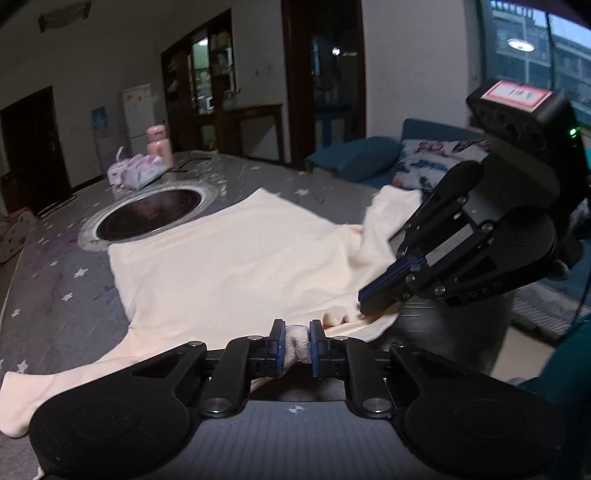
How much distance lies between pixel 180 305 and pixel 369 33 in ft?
7.204

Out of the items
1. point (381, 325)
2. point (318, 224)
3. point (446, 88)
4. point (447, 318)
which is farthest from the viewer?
point (446, 88)

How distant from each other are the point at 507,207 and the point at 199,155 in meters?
0.972

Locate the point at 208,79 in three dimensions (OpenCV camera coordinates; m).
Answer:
(-1.485, -2.997, 3.672)

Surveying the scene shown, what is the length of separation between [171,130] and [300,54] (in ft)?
10.248

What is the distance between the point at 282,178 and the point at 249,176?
8.5 cm

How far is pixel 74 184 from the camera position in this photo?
128.57 inches

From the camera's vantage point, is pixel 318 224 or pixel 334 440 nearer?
pixel 334 440

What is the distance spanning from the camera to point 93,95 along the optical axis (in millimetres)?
2904

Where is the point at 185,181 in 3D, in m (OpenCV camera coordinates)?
(-0.287, -0.201, 0.643)

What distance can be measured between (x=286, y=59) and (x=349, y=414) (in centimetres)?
276.8

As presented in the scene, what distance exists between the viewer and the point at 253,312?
0.235 m

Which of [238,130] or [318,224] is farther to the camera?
[238,130]

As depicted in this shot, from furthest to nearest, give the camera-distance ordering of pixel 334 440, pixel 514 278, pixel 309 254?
pixel 309 254
pixel 514 278
pixel 334 440

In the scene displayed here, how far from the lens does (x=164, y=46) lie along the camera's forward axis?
327.3 centimetres

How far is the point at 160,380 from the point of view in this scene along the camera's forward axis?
67mm

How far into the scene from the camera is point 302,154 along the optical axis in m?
2.621

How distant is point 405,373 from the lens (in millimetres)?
76

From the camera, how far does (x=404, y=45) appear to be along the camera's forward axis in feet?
4.488

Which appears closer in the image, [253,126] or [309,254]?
[309,254]

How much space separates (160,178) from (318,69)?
347.3 centimetres

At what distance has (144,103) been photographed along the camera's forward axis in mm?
3336

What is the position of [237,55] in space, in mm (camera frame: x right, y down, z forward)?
(-675, -2300, 2416)
